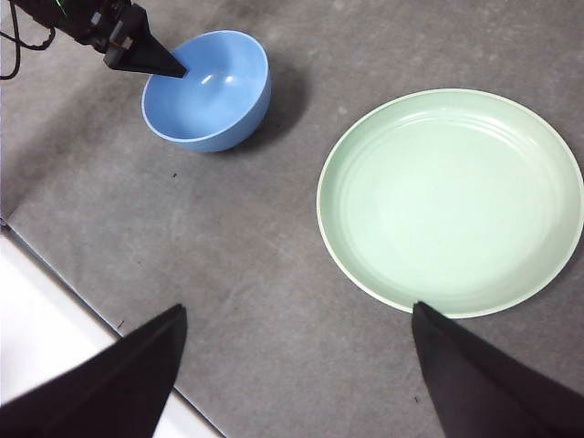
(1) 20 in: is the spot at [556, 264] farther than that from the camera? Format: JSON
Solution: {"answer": false}
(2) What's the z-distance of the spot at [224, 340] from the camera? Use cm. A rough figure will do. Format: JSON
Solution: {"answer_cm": 35}
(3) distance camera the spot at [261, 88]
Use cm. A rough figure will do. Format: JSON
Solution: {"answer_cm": 38}
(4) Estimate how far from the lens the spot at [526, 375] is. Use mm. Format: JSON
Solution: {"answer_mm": 81}
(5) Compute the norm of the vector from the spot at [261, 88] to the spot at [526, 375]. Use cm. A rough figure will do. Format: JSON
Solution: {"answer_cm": 34}
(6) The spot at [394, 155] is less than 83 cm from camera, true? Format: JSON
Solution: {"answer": true}
